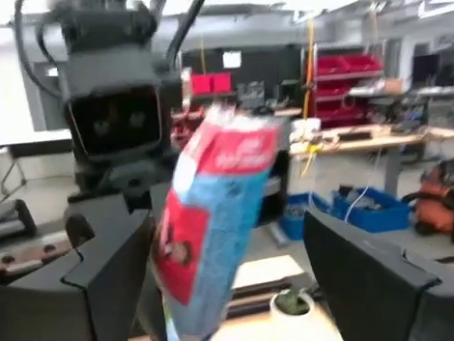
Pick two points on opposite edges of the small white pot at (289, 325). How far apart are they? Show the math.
Actual size ≈ 7.3 cm
Edge pixels: (270, 315), (312, 315)
Size in the image = 312 - 270 = 42 px
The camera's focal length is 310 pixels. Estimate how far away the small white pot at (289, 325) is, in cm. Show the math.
Distance = focal length × actual size / size in the image = 310 × 7.3 / 42 = 53.9 cm
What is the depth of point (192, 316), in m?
0.093
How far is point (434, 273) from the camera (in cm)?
6.3
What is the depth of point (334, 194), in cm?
289.1
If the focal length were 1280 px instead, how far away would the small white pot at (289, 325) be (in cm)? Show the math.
Distance = focal length × actual size / size in the image = 1280 × 7.3 / 42 = 222.5 cm
